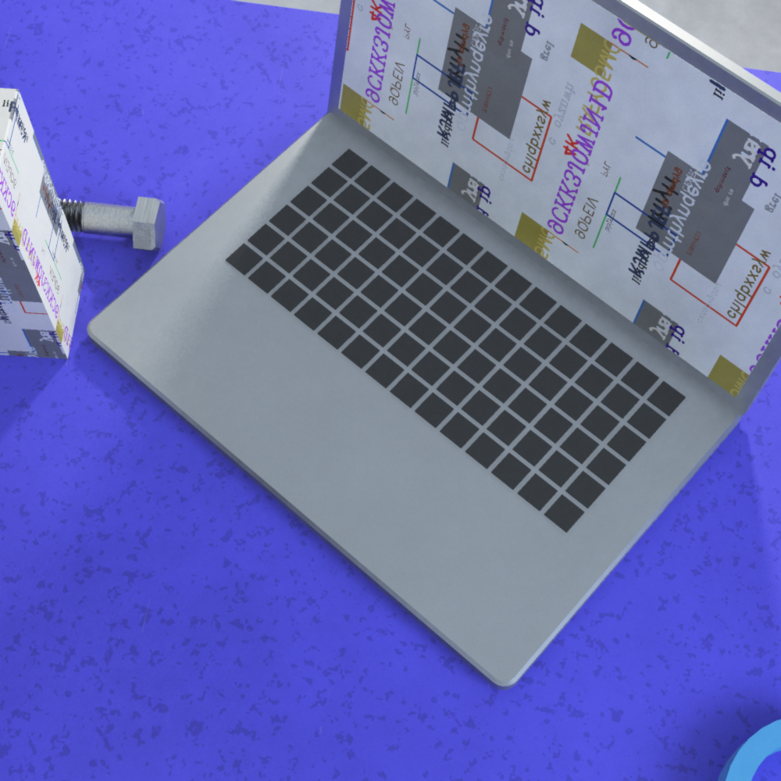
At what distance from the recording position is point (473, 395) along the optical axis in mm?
778

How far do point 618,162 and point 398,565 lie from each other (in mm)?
247

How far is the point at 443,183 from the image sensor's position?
32.82 inches

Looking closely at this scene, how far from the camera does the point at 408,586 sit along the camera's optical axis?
0.727m

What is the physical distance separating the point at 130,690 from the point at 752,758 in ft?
1.057

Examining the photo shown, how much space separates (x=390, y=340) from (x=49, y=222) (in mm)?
205

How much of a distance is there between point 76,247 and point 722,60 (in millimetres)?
407

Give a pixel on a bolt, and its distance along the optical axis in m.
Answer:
[120,220], 0.816 m

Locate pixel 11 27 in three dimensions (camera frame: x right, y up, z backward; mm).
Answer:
(-256, 245, -913)

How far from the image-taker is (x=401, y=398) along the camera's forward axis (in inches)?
30.58

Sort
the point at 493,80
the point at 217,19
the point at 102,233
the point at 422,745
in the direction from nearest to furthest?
1. the point at 422,745
2. the point at 493,80
3. the point at 102,233
4. the point at 217,19

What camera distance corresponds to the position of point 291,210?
834mm

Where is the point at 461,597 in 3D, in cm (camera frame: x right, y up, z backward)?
(3.8, -11.1, -72.5)

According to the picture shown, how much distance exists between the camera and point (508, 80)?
0.741 m

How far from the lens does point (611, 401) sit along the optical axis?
2.550 feet

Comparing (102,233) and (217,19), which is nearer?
(102,233)

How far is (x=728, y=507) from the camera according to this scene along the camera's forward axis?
0.763m

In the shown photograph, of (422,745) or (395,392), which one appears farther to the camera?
(395,392)
